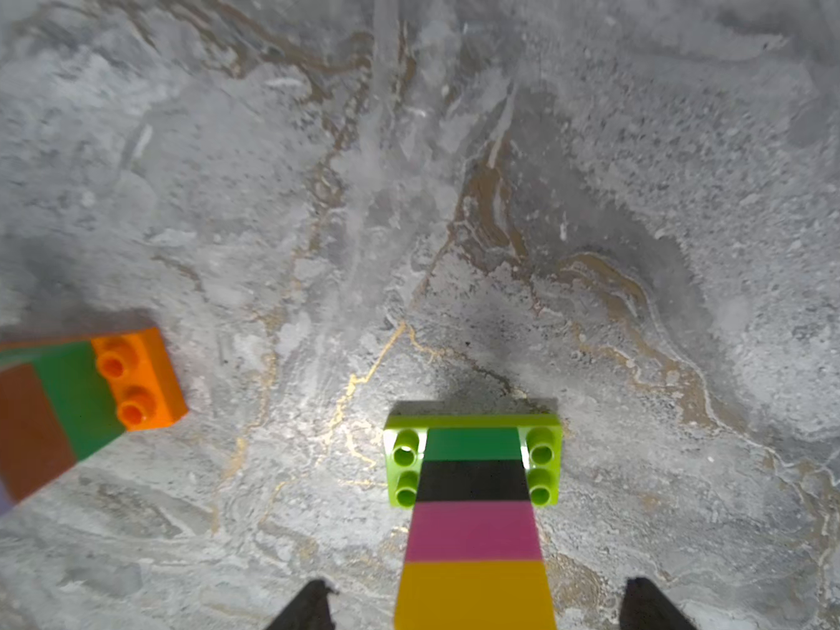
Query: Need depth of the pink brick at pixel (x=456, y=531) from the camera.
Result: I'd estimate 9.9 centimetres.
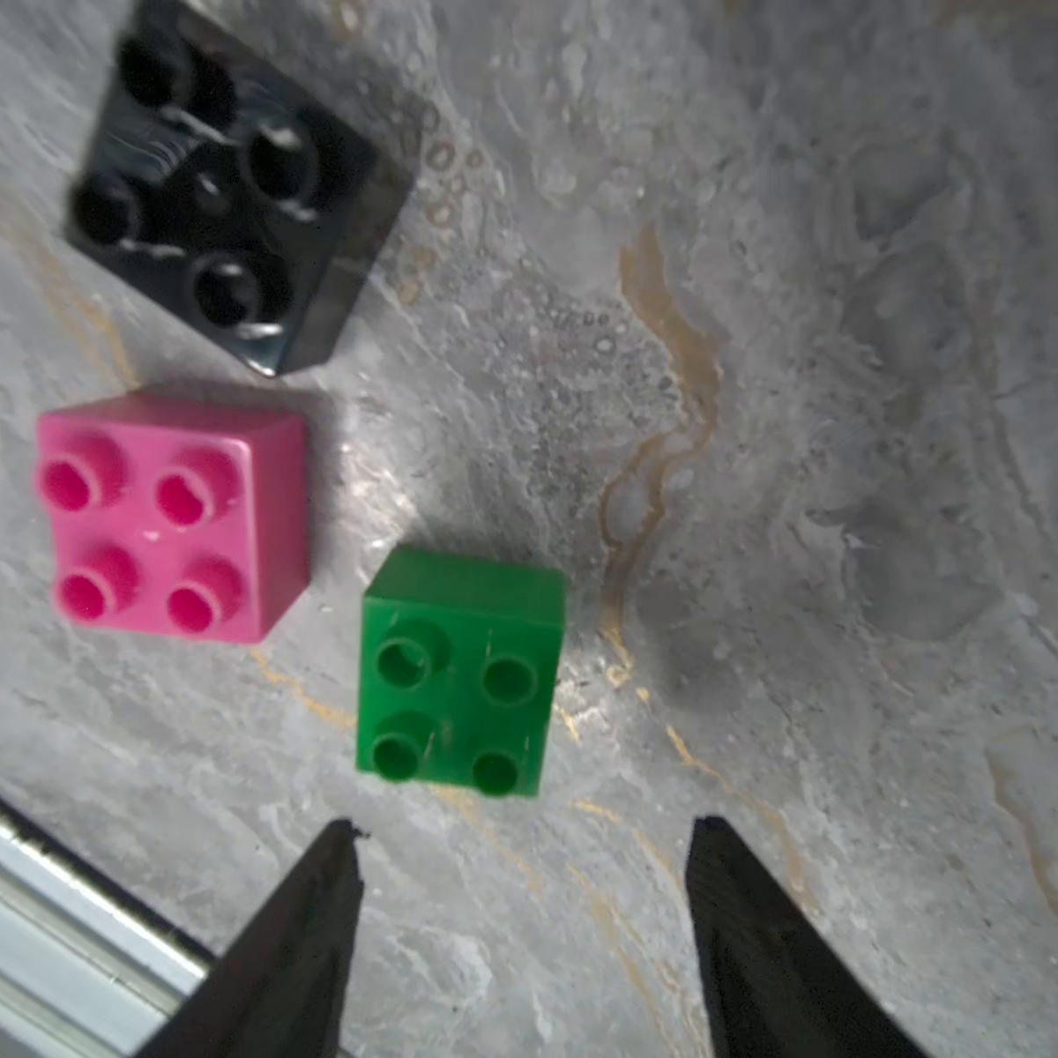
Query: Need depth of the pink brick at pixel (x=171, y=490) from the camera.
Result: I'd estimate 8.7 centimetres.
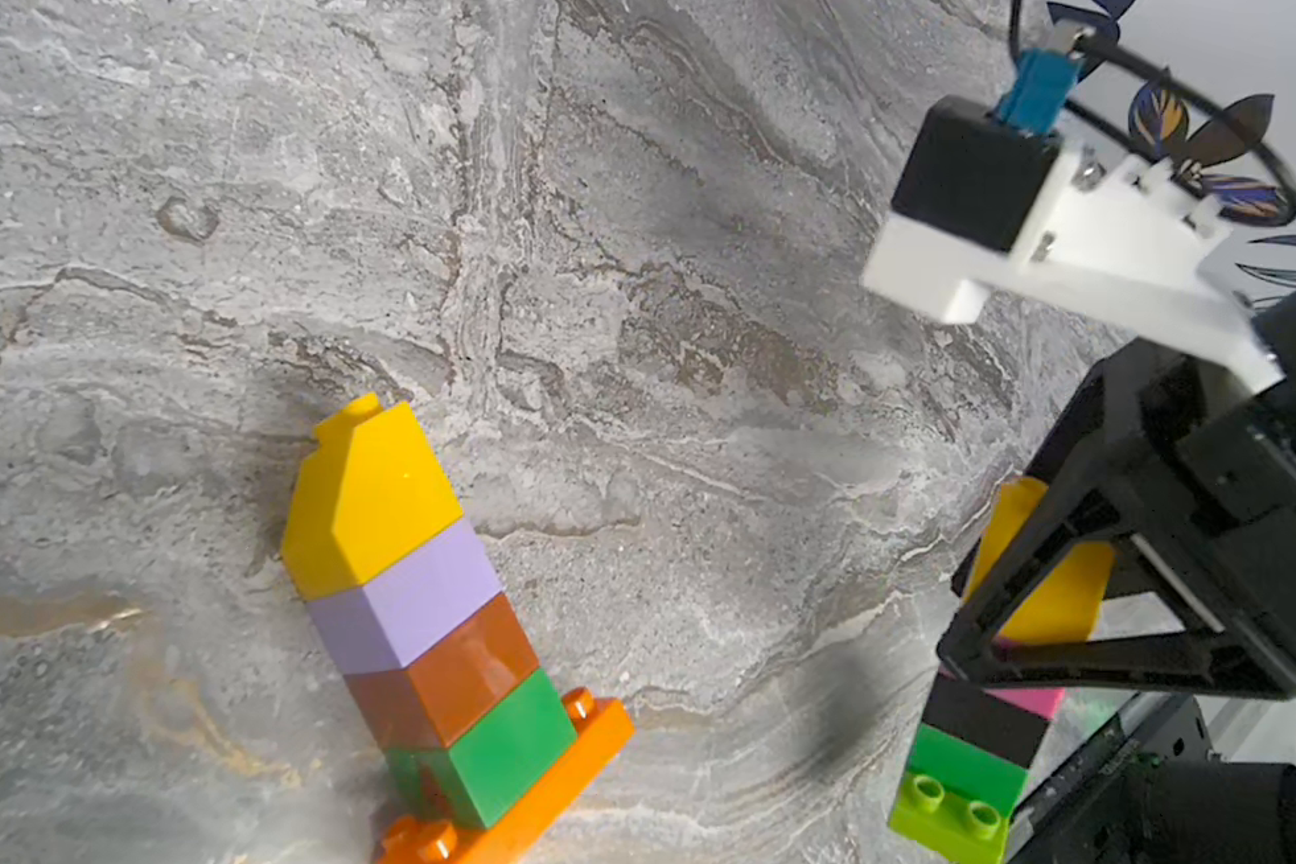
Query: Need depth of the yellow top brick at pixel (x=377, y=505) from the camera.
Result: I'd estimate 19.8 centimetres.
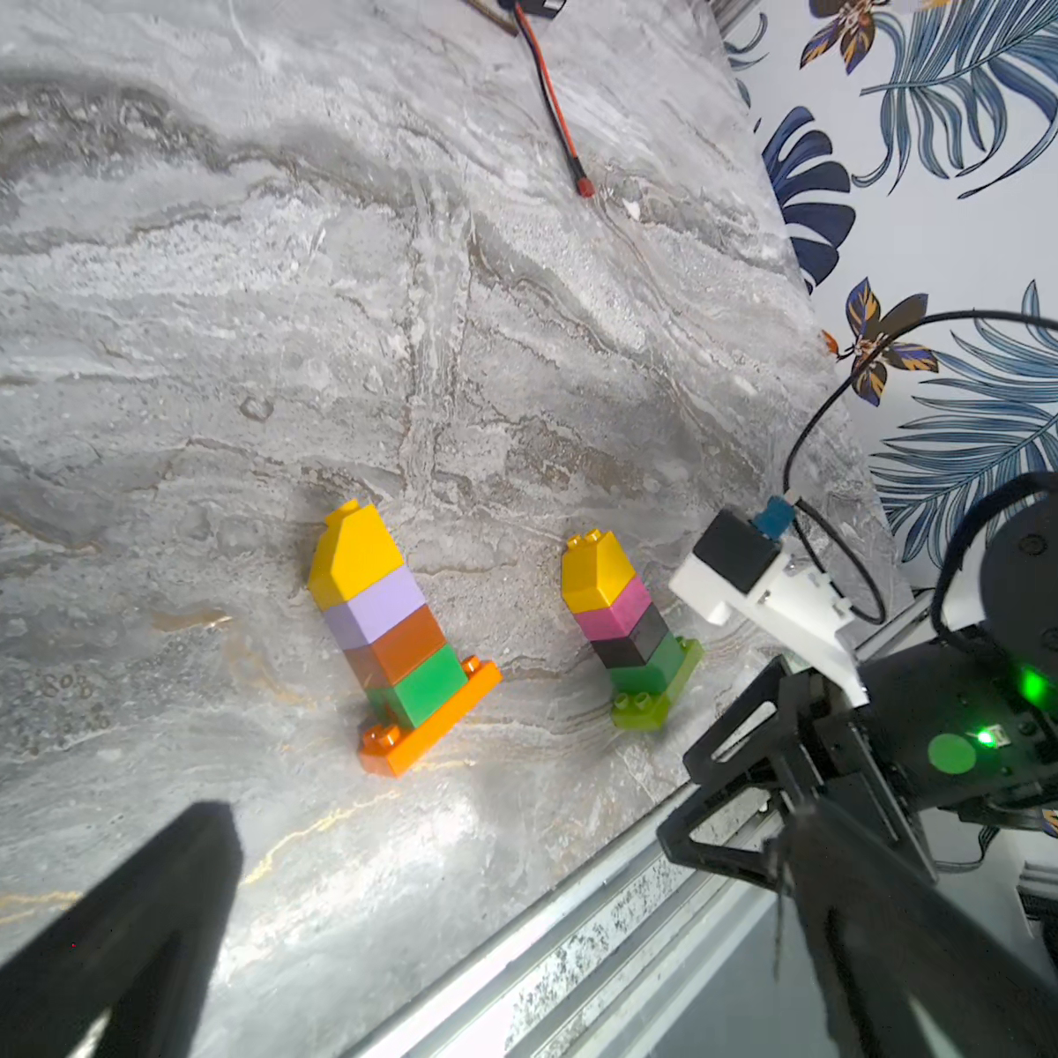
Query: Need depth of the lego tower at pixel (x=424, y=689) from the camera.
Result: I'd estimate 25.5 centimetres.
